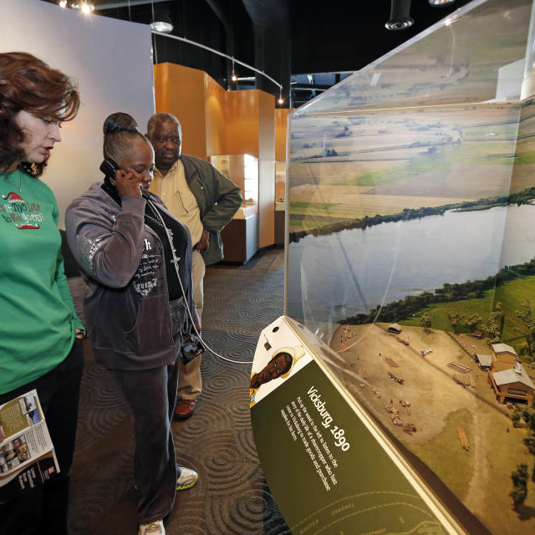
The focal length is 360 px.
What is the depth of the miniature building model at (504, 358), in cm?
61.3
